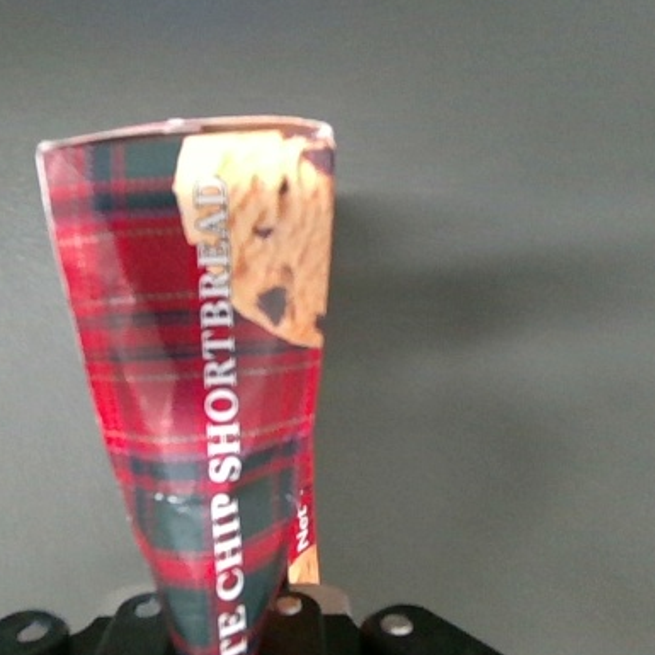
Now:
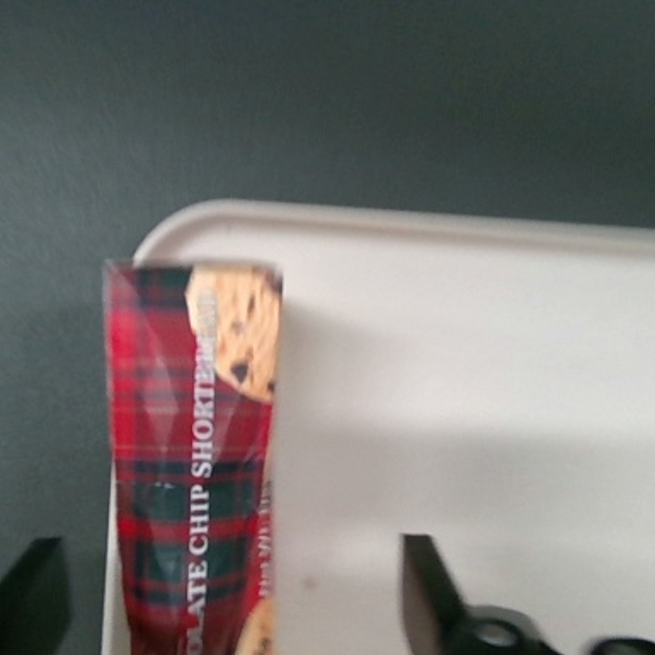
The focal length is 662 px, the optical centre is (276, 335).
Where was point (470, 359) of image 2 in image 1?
out of view
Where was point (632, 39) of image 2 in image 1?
out of view
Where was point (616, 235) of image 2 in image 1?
out of view
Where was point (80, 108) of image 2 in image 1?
out of view
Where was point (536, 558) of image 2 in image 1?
out of view
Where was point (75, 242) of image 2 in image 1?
out of view
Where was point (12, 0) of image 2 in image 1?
out of view
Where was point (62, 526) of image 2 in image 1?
out of view
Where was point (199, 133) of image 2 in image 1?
out of view
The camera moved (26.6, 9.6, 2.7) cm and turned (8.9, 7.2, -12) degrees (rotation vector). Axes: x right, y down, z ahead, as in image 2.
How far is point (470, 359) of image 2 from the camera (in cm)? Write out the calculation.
Match in image 1: out of view, so can't triangulate
Depth by eye ≈ 24.3 cm
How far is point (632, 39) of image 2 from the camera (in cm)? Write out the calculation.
Match in image 1: out of view, so can't triangulate
Depth by eye ≈ 25.2 cm
